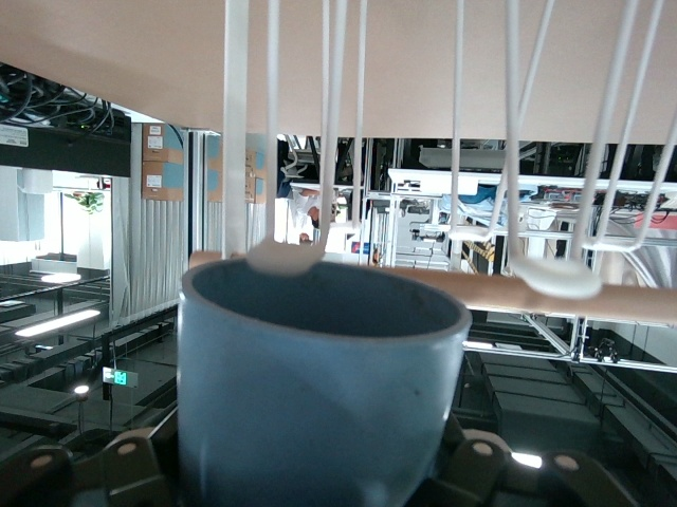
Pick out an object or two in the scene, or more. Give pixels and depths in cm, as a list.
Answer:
- rod [614, 301]: 15.2 cm
- cup [318, 392]: 7.8 cm
- looped prong [555, 277]: 10.8 cm

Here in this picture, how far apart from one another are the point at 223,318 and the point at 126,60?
0.47m

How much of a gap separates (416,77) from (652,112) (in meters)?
0.33

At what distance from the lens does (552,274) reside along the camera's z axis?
0.11m

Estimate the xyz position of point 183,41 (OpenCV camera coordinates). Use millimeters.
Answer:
(-146, -200, 375)

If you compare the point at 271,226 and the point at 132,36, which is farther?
the point at 132,36

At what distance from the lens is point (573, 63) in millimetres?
372

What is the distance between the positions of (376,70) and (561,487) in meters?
0.41

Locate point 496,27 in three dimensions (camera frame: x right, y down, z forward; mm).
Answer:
(117, -175, 308)

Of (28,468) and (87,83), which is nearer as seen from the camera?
(28,468)

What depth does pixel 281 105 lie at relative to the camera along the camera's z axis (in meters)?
0.60

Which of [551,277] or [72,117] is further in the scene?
[72,117]

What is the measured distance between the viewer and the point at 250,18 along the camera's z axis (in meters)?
0.32

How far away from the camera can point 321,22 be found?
0.32 m

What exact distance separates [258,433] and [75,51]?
0.49 meters

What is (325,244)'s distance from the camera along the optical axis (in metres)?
0.13

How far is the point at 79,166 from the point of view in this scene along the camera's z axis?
0.72 m

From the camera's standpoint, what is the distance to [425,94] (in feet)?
1.65
